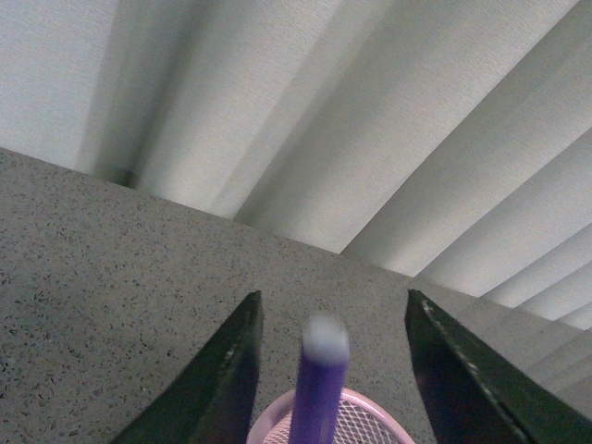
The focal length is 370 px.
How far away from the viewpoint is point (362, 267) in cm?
44.6

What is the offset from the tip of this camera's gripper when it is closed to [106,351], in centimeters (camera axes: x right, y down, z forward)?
(-11.4, 4.8, 10.3)

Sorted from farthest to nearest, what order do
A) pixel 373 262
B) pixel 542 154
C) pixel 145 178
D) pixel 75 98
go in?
pixel 373 262 > pixel 542 154 > pixel 145 178 > pixel 75 98

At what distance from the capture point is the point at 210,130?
0.985 ft

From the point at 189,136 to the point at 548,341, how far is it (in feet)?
2.228

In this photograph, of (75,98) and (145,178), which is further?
(145,178)

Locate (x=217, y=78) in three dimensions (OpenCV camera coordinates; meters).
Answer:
(-0.059, -0.114, 0.280)

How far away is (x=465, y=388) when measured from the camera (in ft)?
0.231

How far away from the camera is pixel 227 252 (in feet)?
1.076

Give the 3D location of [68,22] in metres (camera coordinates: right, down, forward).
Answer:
(-0.135, -0.122, 0.218)

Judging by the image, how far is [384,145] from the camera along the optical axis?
34.1 centimetres

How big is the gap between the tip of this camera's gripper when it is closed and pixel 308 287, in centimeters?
26.2

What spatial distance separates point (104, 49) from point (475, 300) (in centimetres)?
57.9

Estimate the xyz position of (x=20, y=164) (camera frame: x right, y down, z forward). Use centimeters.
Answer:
(-19.9, -4.6, 26.5)

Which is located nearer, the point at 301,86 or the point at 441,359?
the point at 441,359

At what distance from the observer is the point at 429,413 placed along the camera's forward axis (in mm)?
86

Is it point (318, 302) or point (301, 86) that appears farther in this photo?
point (318, 302)

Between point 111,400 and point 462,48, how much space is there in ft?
1.121

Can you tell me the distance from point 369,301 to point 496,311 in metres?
0.317

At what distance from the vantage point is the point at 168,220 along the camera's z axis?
0.313m

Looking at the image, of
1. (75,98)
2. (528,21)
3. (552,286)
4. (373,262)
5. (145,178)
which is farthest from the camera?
(552,286)

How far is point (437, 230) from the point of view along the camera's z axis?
459 mm

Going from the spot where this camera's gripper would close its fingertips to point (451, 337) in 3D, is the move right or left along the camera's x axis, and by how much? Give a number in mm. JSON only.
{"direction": "right", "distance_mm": 25}

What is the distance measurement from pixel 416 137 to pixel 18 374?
325 millimetres

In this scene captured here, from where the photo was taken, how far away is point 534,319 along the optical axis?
0.680m

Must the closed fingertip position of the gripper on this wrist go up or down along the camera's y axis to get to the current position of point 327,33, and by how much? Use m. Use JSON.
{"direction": "up", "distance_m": 0.157}

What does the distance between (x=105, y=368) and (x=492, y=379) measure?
7.74 inches
